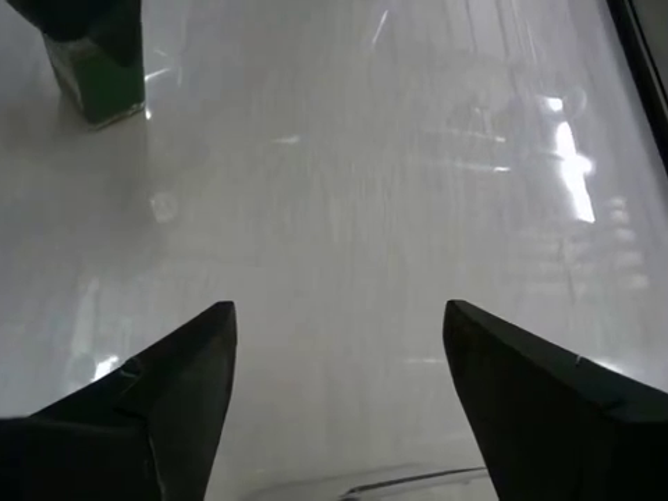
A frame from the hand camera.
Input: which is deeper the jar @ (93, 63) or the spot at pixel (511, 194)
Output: the spot at pixel (511, 194)
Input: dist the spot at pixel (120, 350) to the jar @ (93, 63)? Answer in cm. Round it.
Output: about 16 centimeters
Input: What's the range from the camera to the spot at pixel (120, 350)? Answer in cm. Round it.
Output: about 26 centimeters
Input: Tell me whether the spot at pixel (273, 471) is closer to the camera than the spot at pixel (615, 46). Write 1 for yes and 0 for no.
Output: 1
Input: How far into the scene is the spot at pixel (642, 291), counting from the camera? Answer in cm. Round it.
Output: about 42 centimeters
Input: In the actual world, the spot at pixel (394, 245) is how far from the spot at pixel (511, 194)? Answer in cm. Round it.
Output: about 13 centimeters
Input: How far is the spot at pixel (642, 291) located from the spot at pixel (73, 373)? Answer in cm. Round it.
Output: about 46 centimeters
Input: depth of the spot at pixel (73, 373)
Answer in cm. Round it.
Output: about 25 centimeters
